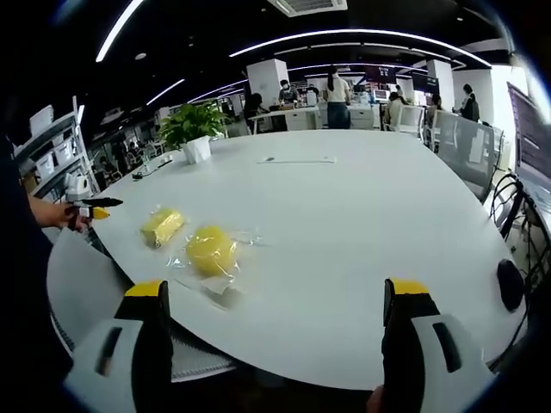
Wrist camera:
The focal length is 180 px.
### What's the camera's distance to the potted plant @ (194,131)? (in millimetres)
787 mm.

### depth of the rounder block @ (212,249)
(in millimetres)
246 mm.

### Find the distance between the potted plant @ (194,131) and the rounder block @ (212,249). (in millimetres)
760 mm.

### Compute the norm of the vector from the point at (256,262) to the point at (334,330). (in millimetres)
152 mm.

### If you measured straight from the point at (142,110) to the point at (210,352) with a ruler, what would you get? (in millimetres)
6979 mm.

